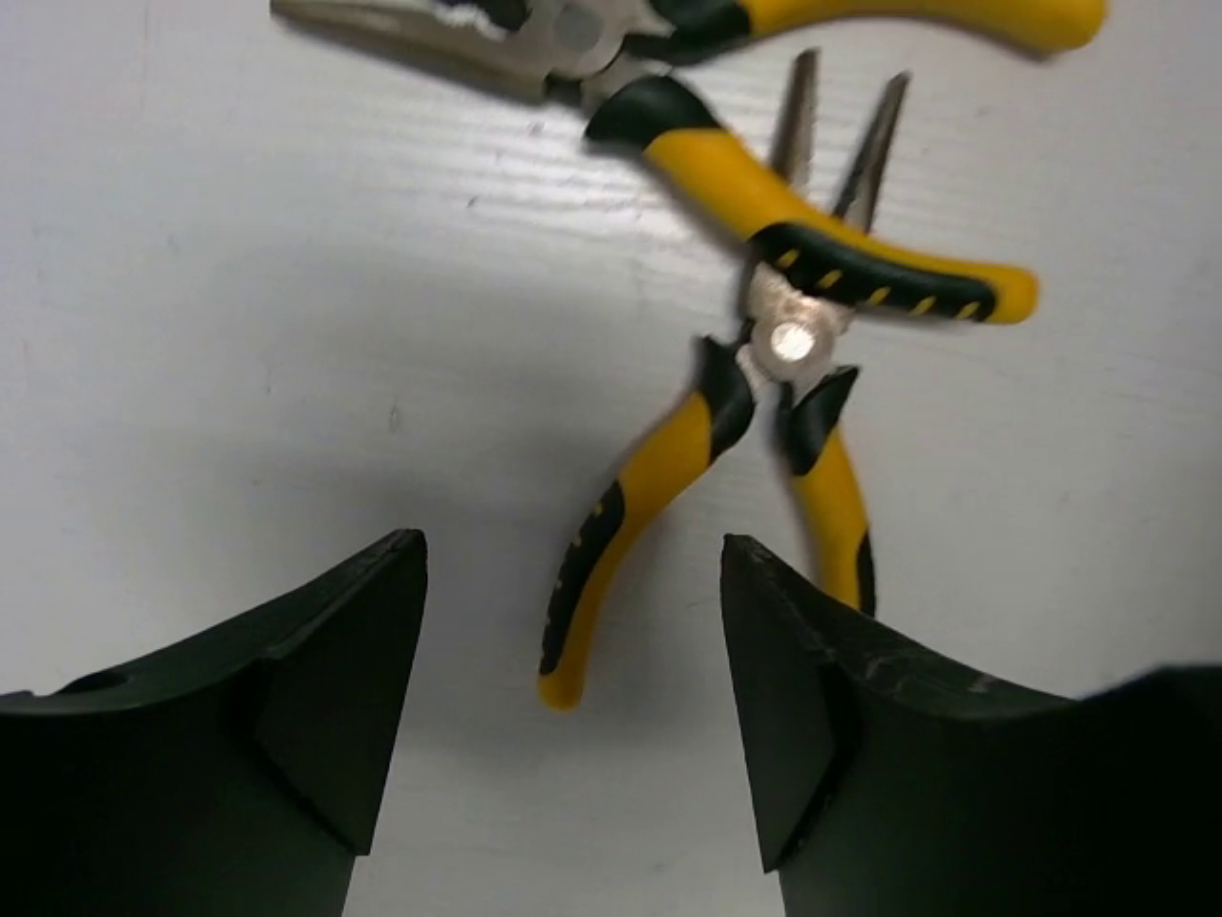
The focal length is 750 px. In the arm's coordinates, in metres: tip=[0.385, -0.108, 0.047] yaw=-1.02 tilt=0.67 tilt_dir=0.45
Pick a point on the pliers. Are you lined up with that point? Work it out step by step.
Pliers: pixel (783, 344)
Going straight down, the gripper lands at: (565, 505)
Gap right in the picture ≈ 0.049 m
Gap up in the picture ≈ 0.039 m
Picture right, in the arm's axes = (cos(yaw), sin(yaw)) = (cos(-1.02), sin(-1.02)) = (0.523, -0.852)
Picture up, in the arm's axes = (-sin(yaw), cos(yaw)) = (0.852, 0.523)
Move = gap right * picture right + gap up * picture up = 0.049 * (0.523, -0.852) + 0.039 * (0.852, 0.523) = (0.059, -0.021) m
Goal = tip + move = (0.385, -0.108) + (0.059, -0.021) = (0.444, -0.129) m
Length of the move = sqrt(0.059^2 + (-0.021)^2) = 0.063 m
Lined up (within 0.02 m)? 0.063 >= 0.02, so no
